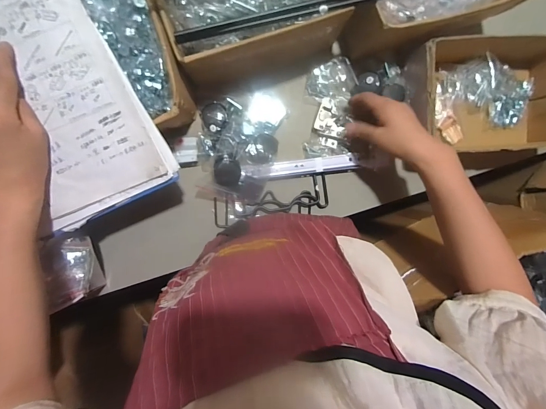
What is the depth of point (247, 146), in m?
0.47
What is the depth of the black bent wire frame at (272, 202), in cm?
53.3
